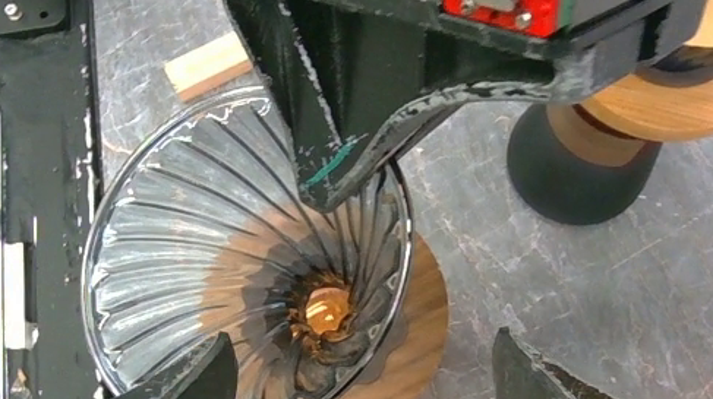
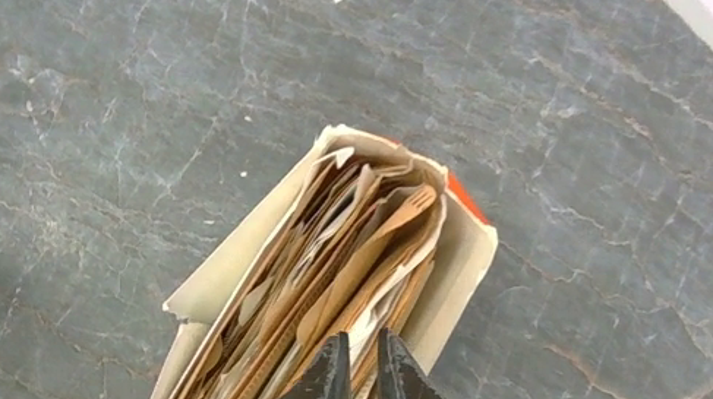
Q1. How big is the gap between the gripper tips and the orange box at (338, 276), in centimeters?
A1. 2.8cm

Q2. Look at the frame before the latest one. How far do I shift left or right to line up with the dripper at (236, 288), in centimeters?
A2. 4.8cm to the left

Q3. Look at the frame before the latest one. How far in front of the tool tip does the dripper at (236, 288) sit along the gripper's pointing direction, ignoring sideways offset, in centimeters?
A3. 6.3cm

